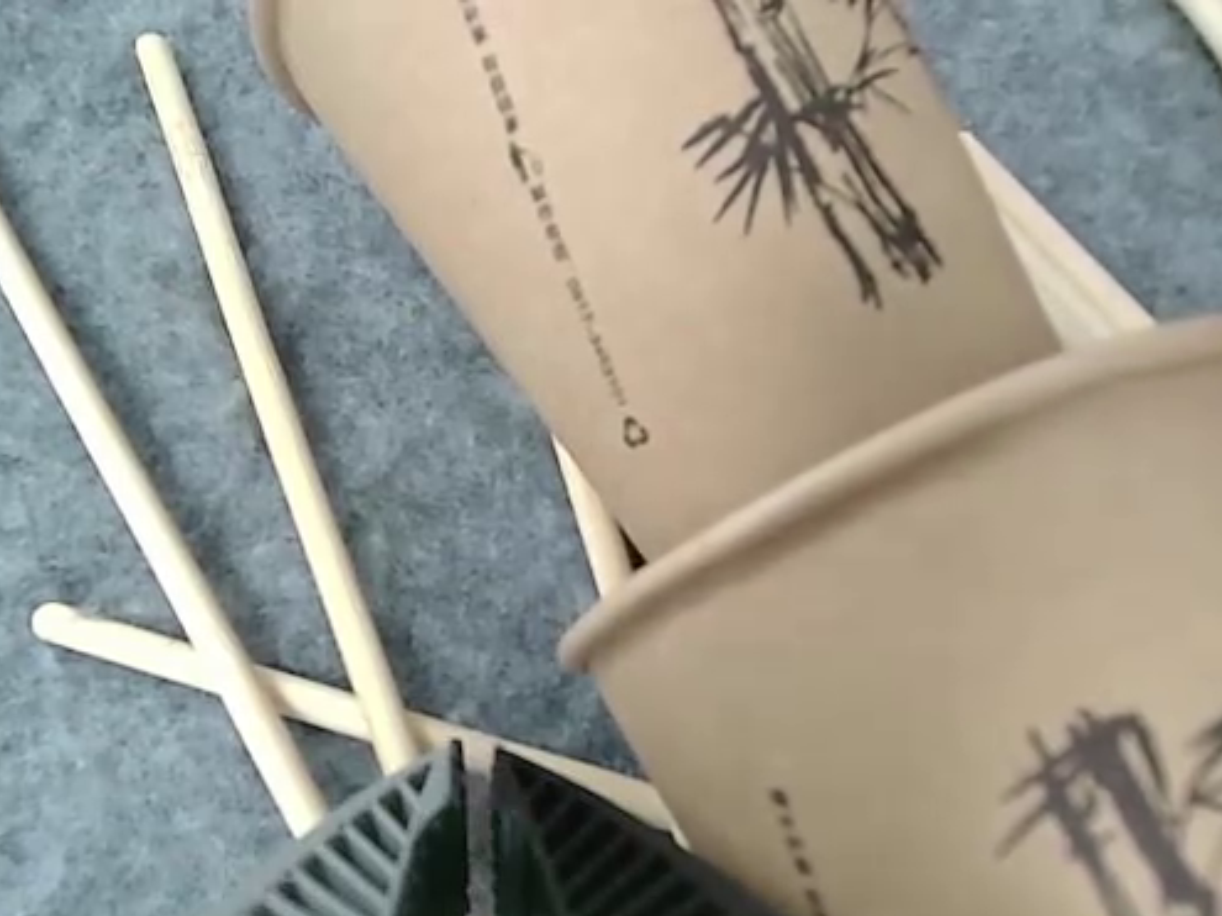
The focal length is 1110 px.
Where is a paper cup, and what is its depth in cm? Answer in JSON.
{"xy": [704, 216], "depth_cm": 10.9}
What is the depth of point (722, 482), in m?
0.114
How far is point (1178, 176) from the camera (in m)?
0.175
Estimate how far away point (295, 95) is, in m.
0.142
